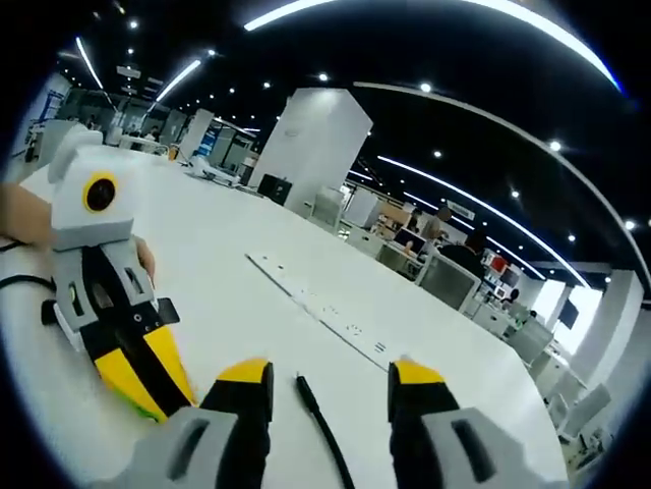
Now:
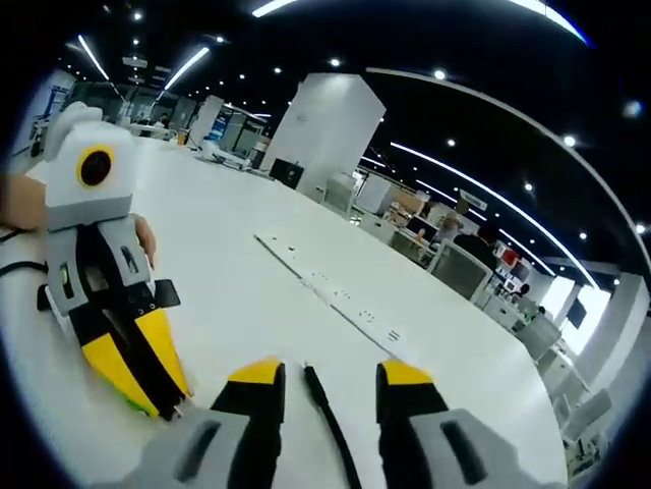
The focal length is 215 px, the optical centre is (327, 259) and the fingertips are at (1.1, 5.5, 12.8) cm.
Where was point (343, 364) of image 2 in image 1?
[332, 374]
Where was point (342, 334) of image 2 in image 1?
[331, 348]
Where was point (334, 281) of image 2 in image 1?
[322, 298]
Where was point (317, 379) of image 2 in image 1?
[309, 388]
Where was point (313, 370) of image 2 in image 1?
[305, 379]
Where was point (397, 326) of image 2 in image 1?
[383, 338]
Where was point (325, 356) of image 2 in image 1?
[316, 368]
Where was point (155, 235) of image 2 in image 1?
[154, 256]
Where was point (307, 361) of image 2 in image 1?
[299, 371]
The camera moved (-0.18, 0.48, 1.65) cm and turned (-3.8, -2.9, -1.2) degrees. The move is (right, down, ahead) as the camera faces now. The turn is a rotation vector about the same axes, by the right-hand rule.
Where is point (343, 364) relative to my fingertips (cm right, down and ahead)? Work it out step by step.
In image 1: (332, 374)
Lens distortion: small
Without the rotation = (332, 374) rotated by (3.8, 2.9, 1.2) degrees = (340, 357)
Disparity in y = 357 - 364 = -7 px, too small to triangulate
Depth by eye: about 17.0 cm
Right of the camera: about 1.3 cm
Down from the camera: about 9.1 cm
Offset = (right, down, depth) - fingertips = (1.3, 9.1, 17.0) - (1.1, 5.5, 12.8) = (0.2, 3.6, 4.2) cm
Between the fingers? no
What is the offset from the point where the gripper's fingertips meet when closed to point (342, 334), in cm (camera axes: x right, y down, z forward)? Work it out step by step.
In image 1: (331, 348)
Lens distortion: small
Without the rotation = (331, 348) rotated by (3.8, 2.9, 1.2) degrees = (340, 332)
Disparity in x = 340 - 342 = -2 px, too small to triangulate
Depth by eye: about 20.8 cm
Right of the camera: about 1.5 cm
Down from the camera: about 7.6 cm
Offset = (right, down, depth) - fingertips = (1.5, 7.6, 20.8) - (1.1, 5.5, 12.8) = (0.4, 2.1, 8.0) cm
Between the fingers? no
